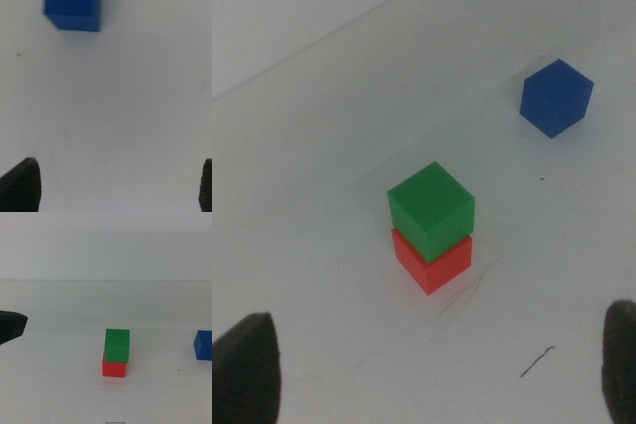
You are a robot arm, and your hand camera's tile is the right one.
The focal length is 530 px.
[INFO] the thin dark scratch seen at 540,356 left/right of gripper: Right.
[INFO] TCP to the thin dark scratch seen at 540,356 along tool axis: 27.0 centimeters.
